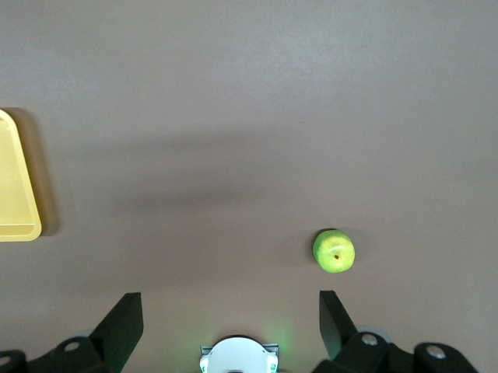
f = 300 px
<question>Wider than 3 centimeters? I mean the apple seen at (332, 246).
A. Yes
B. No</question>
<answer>A. Yes</answer>
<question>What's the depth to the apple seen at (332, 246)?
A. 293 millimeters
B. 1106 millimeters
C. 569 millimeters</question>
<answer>C. 569 millimeters</answer>
